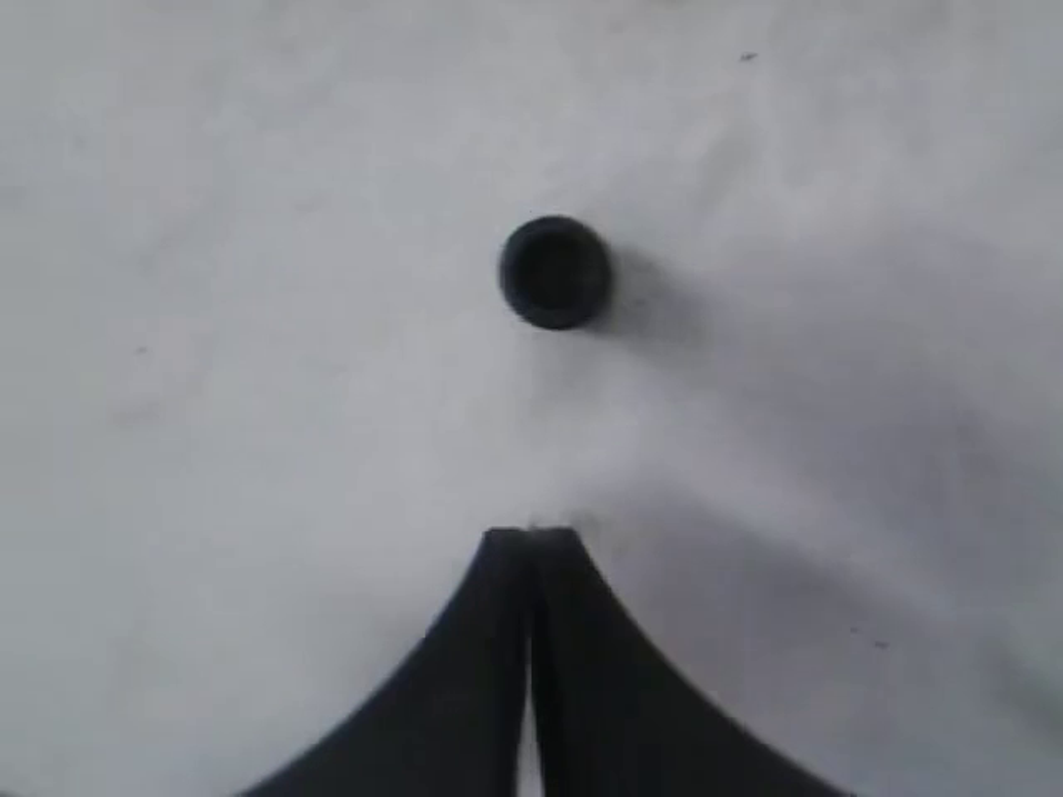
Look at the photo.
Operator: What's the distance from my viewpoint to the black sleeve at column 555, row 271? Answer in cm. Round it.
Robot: Roughly 13 centimeters.
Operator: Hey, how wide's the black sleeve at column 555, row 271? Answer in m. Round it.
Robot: Roughly 0.02 meters.
